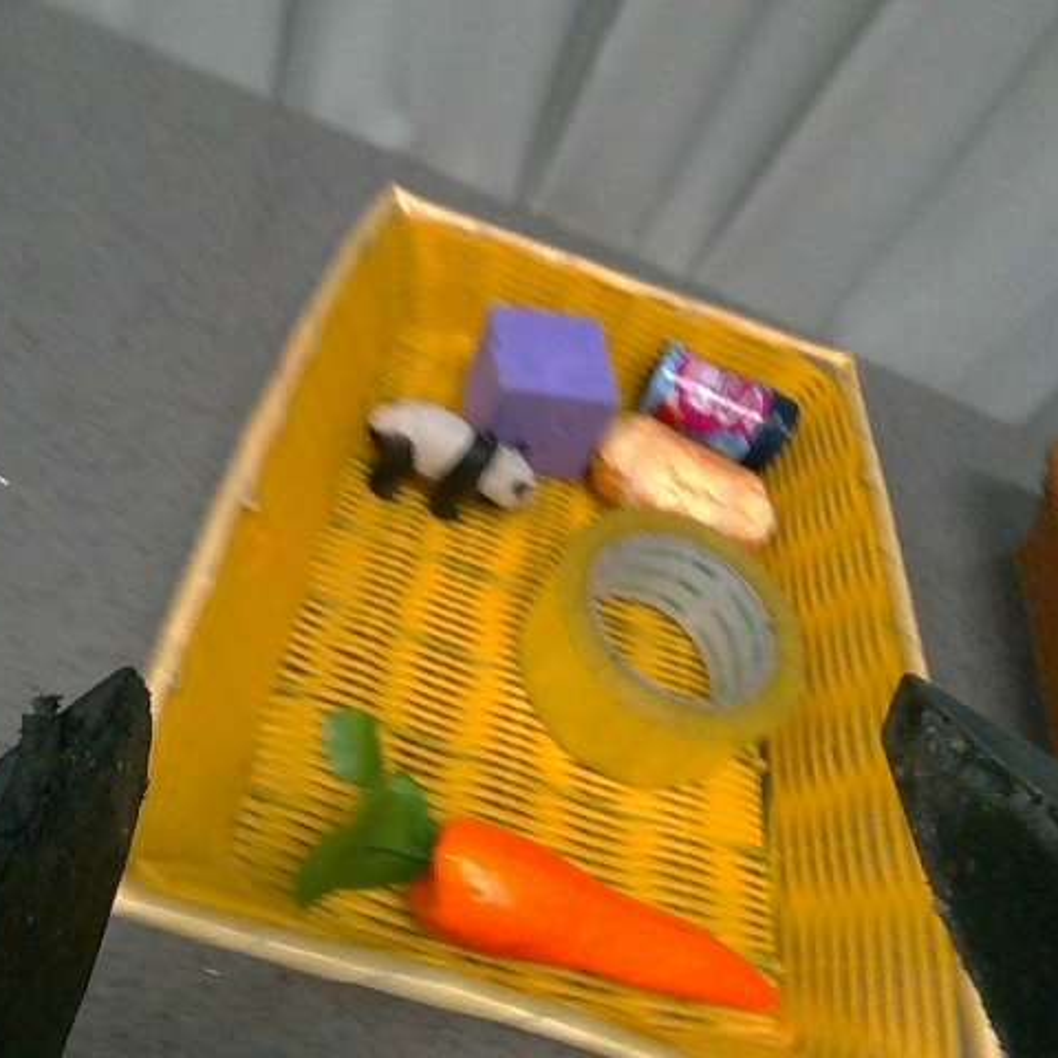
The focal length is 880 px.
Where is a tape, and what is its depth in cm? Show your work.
Location: (640, 732)
Edge pixels: (573, 538), (735, 755)
Size in pixels = √((735 - 573)² + (755 - 538)²) = 271 px
Actual size ≈ 10.6 cm
Distance from the camera = focal length · actual size / size in pixels = 880 · 10.6 / 271 = 34.4 cm
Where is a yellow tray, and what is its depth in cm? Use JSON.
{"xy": [327, 596], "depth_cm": 37.5}
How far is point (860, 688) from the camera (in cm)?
37.3
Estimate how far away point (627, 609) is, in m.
0.419
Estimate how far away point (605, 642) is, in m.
0.339
